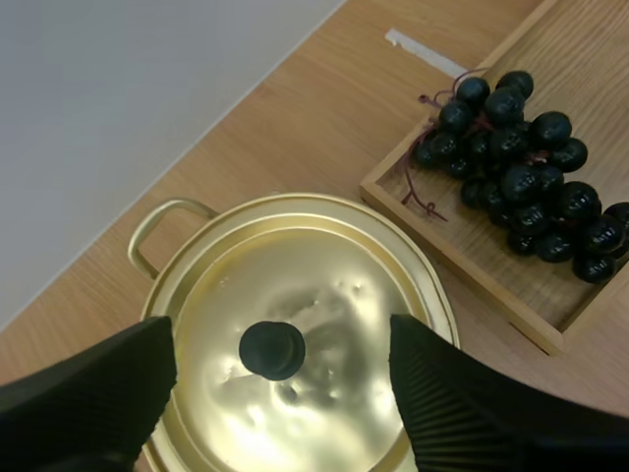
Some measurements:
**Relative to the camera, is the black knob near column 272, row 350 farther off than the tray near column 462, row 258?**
nope

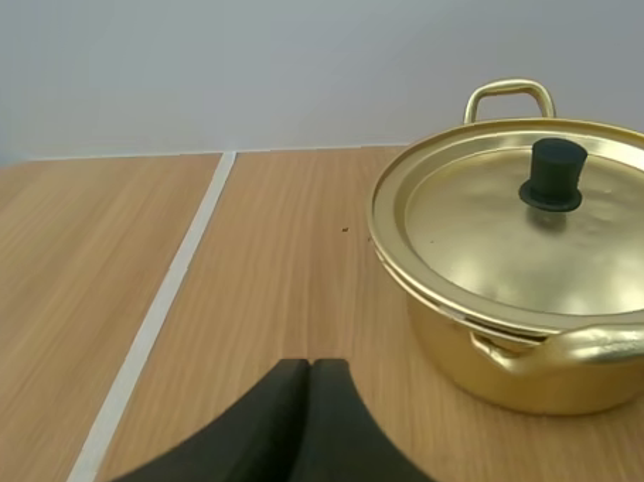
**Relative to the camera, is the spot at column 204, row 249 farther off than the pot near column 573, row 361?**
yep

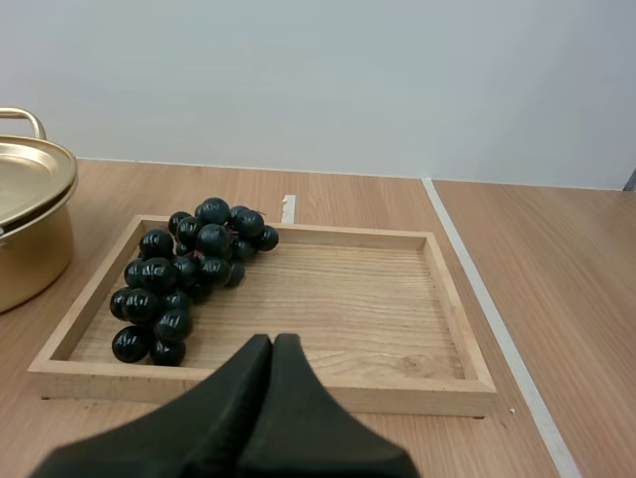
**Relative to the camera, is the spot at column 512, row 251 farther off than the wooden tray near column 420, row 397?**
yep

